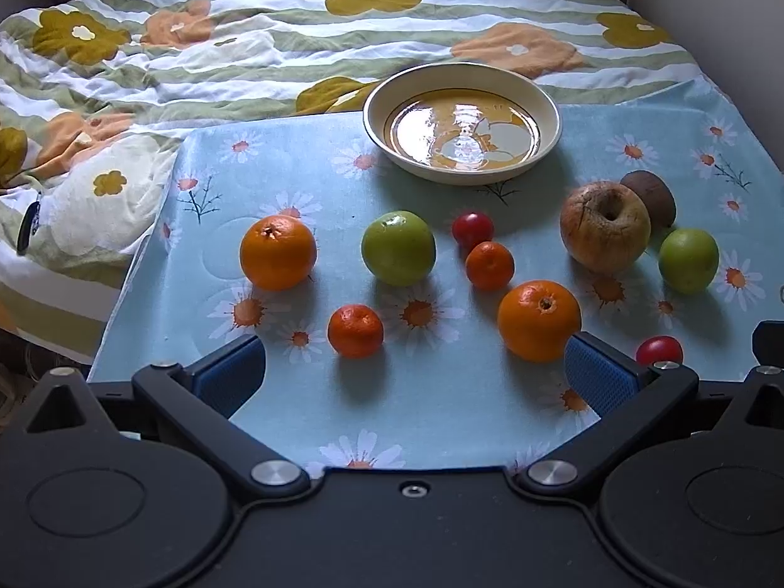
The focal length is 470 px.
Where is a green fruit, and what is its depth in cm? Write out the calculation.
Location: (398, 245)
Opposite edges: (381, 216), (417, 281)
Size in pixels = sqrt((417 - 381)**2 + (281 - 216)**2) = 74 px
Actual size ~ 5.4 cm
Depth = focal length * actual size / size in pixels = 470 * 5.4 / 74 = 34.3 cm
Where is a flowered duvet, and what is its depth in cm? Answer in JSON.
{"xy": [81, 100], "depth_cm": 90.1}
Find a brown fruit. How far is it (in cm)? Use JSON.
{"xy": [605, 219], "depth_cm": 32.9}
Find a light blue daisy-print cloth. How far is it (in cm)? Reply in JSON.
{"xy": [441, 399], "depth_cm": 29.8}
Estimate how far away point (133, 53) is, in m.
1.038
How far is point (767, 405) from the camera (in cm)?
7.5
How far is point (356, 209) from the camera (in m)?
0.417
